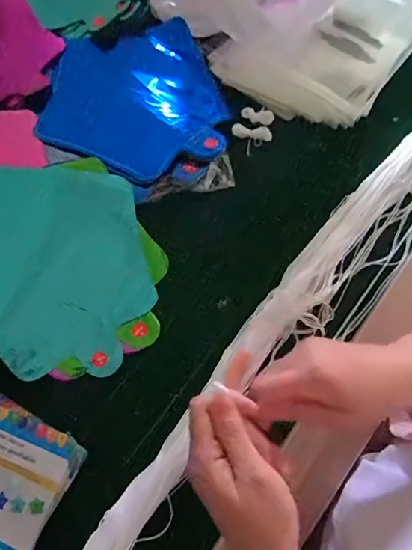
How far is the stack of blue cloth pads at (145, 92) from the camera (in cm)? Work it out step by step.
Endpoints: (38, 115), (230, 115)
Actual span ≈ 23.2 cm
Span in the image = 230 - 38 = 192 px
Focal length ≈ 430 px
Distance from the camera = focal length × actual span / span in the image = 430 × 23.2 / 192 = 52.0 cm
